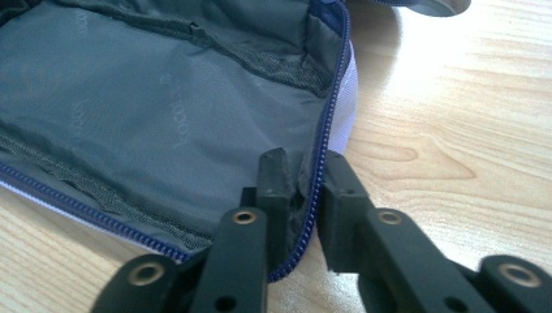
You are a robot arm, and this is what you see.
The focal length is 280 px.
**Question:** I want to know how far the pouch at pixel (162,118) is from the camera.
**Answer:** Approx. 0.115 metres.

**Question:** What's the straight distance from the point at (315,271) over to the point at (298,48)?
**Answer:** Approx. 0.099 metres.

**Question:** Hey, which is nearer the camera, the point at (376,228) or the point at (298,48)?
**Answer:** The point at (376,228).

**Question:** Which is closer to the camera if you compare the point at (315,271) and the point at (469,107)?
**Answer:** The point at (315,271).

